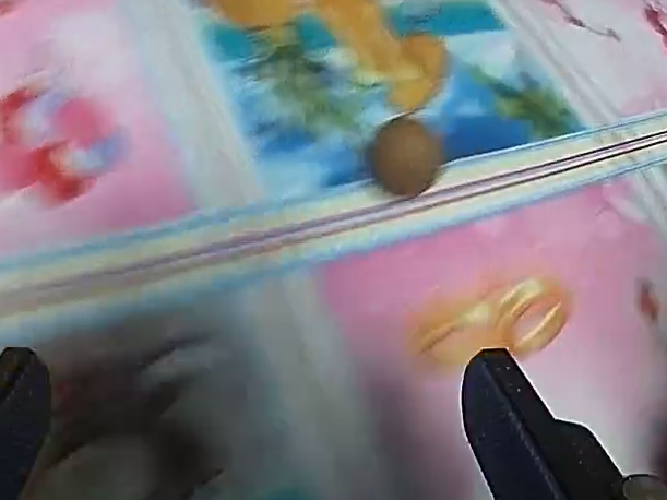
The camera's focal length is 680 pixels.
[INFO] the round brown fruit at (406, 155)_width (millimeters): 20
[INFO] the round brown fruit at (406, 155) depth estimate (millimeters): 177
